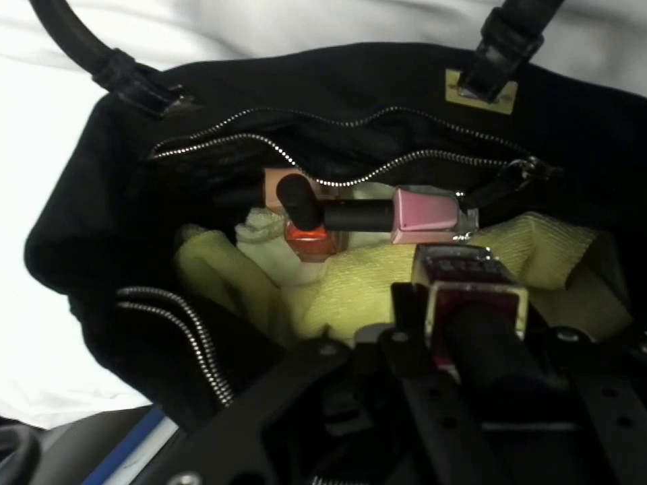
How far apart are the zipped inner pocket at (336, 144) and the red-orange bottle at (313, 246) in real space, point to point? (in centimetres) Around 6.2 cm
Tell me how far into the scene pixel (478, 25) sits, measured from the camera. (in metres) Around 0.236 m
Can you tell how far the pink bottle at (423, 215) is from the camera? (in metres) Around 0.248 m
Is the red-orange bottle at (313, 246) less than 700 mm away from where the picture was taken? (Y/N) Y
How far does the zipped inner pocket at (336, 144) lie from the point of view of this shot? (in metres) Around 0.246 m
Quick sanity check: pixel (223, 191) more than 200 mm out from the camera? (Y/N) Y
